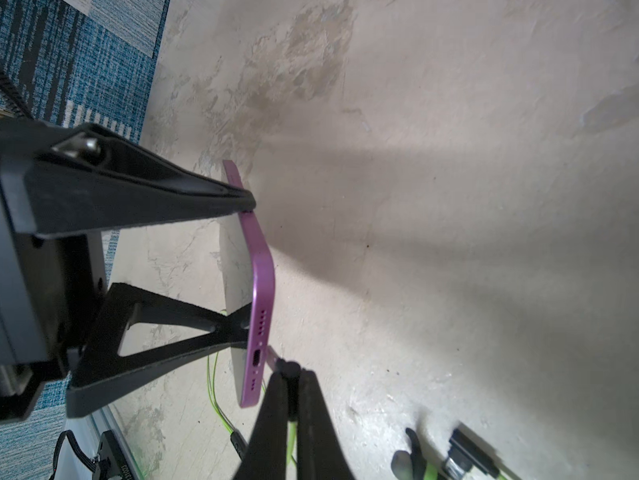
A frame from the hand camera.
greater camera distance (the surface at (503, 276), the surface at (380, 393)) ... surface at (380, 393)
lens-to-surface at (482, 206) distance (millimetres) ... 150
the surface at (567, 252) depth from viewpoint (millimetres) ... 130
measured depth of the surface at (506, 227) (millimetres) ... 143
